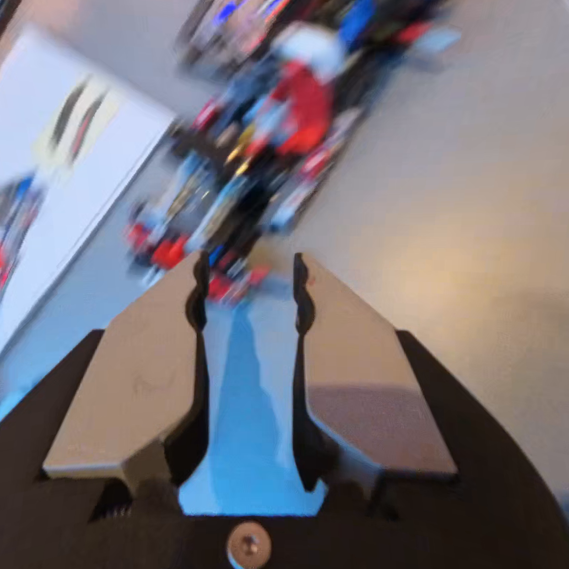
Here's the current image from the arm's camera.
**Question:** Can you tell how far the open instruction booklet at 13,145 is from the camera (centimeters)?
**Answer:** Somewhere near 29.0 centimeters.

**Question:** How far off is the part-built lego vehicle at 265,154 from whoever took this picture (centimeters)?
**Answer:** It's 19.4 centimeters away.

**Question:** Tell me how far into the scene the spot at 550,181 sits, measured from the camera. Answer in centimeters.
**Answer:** It's roughly 19.4 centimeters from the lens.

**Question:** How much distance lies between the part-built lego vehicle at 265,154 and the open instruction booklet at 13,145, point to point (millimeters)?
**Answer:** Estimated: 242 millimeters.

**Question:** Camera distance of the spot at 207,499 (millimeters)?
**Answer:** Roughly 200 millimeters from the viewpoint.

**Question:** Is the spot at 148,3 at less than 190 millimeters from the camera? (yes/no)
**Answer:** no

